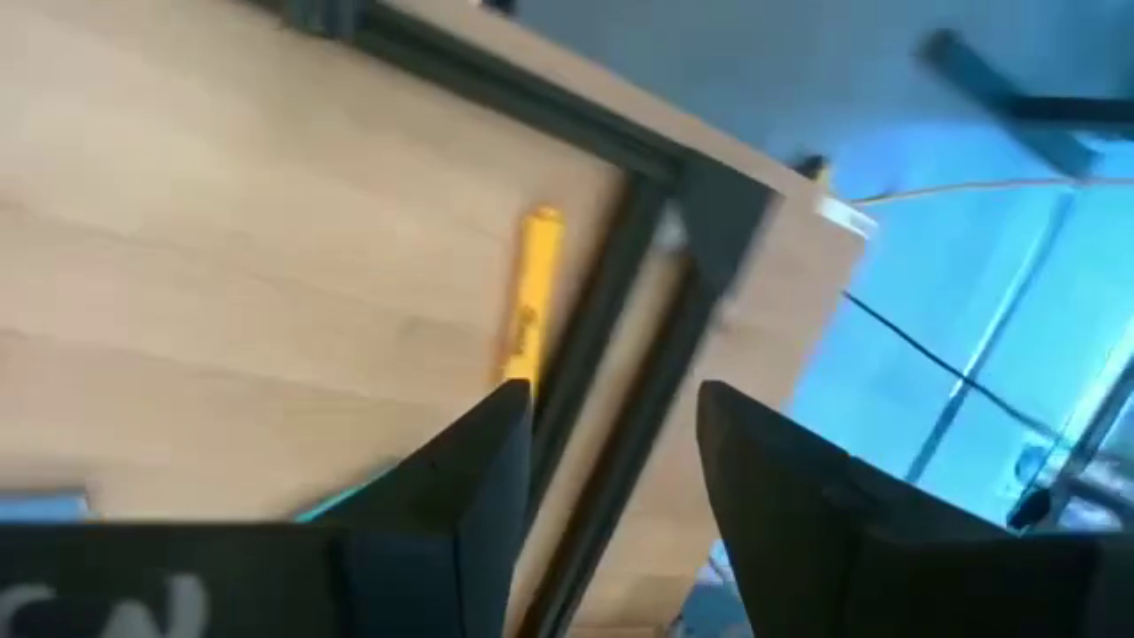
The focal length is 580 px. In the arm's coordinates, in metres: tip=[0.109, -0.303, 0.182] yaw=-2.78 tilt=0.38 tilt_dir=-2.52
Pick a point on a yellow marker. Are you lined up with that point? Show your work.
Yellow marker: pixel (541, 233)
Going straight down, the gripper lands at: (452, 267)
Gap right in the image ≈ 0.042 m
Gap up in the image ≈ 0.014 m
Image right, in the arm's axes = (cos(yaw), sin(yaw)) = (cos(-2.78), sin(-2.78)) = (-0.935, -0.354)
Image up, in the arm's axes = (-sin(yaw), cos(yaw)) = (0.354, -0.935)
Move = gap right * image right + gap up * image up = 0.042 * (-0.935, -0.354) + 0.014 * (0.354, -0.935) = (-0.034, -0.028) m
Target = tip + move = (0.109, -0.303) + (-0.034, -0.028) = (0.075, -0.331) m
Length of the move = sqrt((-0.034)^2 + (-0.028)^2) = 0.044 m
Lined up (within 0.02 m)? 0.044 >= 0.02, so no
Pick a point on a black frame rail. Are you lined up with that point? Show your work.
Black frame rail: pixel (722, 201)
Going straight down, the gripper lands at: (452, 267)
Gap right in the image ≈ 0.134 m
Gap up in the image ≈ 0.029 m
Image right, in the arm's axes = (cos(yaw), sin(yaw)) = (cos(-2.78), sin(-2.78)) = (-0.935, -0.354)
Image up, in the arm's axes = (-sin(yaw), cos(yaw)) = (0.354, -0.935)
Move = gap right * image right + gap up * image up = 0.134 * (-0.935, -0.354) + 0.029 * (0.354, -0.935) = (-0.115, -0.075) m
Target = tip + move = (0.109, -0.303) + (-0.115, -0.075) = (-0.006, -0.378) m
Length of the move = sqrt((-0.115)^2 + (-0.075)^2) = 0.137 m
Lined up (within 0.02 m)? 0.137 >= 0.02, so no
